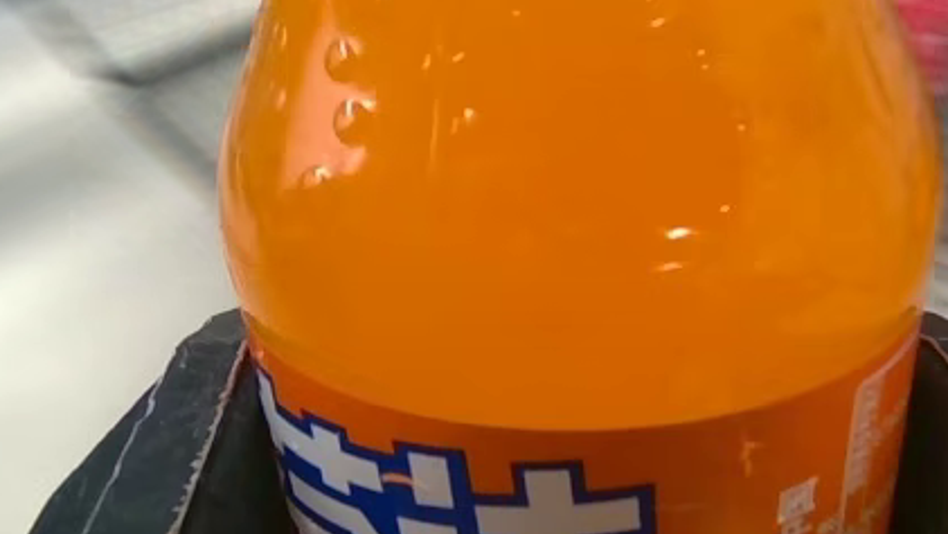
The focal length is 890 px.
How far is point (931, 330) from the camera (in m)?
0.08
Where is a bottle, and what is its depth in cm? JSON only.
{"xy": [600, 406], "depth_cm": 5.7}
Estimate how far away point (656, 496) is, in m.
0.06
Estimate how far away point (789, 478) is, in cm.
6.2
